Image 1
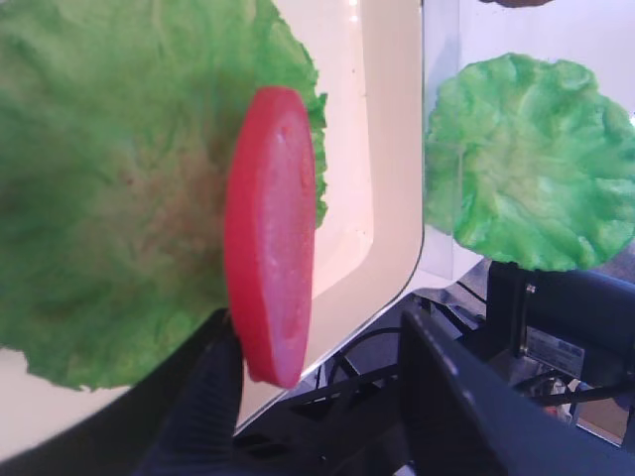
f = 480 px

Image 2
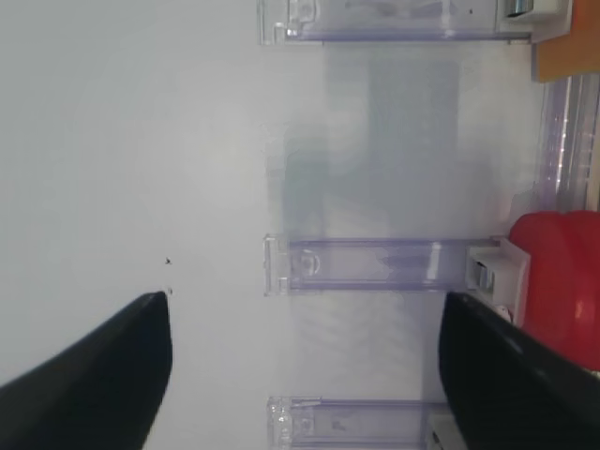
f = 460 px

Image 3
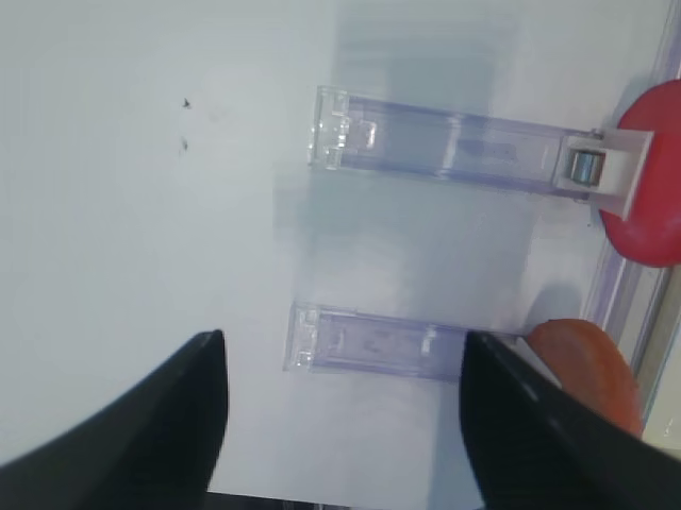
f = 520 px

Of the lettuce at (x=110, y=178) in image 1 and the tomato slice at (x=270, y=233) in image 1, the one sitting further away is the lettuce.
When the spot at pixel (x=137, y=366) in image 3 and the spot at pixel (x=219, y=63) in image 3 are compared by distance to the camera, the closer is the spot at pixel (x=219, y=63) in image 3.
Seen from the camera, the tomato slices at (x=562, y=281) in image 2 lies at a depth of 215 mm.
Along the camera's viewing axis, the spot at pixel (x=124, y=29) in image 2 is 267 mm out.
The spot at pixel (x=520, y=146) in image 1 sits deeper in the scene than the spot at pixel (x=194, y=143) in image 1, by 113 mm.
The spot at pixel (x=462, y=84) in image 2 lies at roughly 268 mm from the camera.
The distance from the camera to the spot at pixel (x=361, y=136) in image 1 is 237 mm.
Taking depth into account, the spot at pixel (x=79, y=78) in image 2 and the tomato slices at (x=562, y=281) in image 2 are 281 mm apart.
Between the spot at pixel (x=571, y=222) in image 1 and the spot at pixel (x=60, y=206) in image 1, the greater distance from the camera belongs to the spot at pixel (x=571, y=222) in image 1.
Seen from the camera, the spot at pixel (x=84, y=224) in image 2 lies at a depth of 291 mm.
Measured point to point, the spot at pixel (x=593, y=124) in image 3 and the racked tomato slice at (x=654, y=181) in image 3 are 57 mm apart.
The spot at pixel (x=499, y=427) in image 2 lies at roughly 87 mm from the camera.
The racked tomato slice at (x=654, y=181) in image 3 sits 218 mm from the camera.
